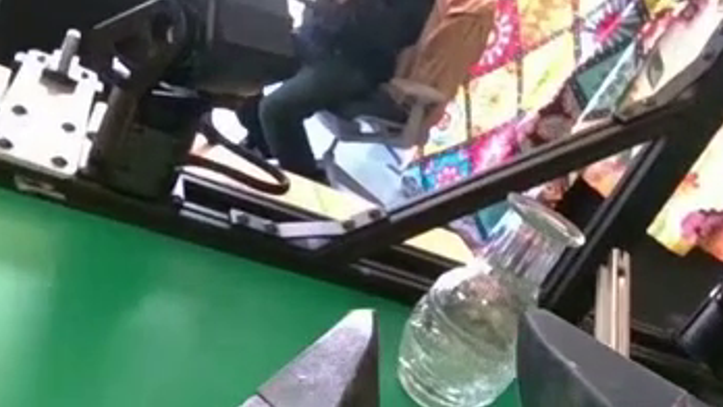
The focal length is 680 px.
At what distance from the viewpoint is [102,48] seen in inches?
15.65

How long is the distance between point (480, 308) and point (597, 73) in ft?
8.23

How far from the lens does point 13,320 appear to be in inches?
11.83

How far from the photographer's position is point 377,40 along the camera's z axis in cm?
240.3

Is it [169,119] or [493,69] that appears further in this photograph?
[493,69]

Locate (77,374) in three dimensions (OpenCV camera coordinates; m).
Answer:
(-0.122, 0.074, 0.292)

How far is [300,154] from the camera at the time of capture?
8.447 feet

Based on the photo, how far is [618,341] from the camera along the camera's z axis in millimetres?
518

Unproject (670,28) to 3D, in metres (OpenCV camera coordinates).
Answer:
(1.136, -0.646, 2.447)

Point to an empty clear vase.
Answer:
(474,329)

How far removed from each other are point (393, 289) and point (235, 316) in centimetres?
14.5

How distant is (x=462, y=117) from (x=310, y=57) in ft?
3.47

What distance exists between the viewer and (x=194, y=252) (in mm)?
426

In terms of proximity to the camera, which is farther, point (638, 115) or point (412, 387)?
point (638, 115)

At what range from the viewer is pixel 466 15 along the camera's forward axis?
258.8 cm

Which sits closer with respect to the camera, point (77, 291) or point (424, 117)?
point (77, 291)

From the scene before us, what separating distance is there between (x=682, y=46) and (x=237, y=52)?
7.842ft

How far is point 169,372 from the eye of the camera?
0.32 m
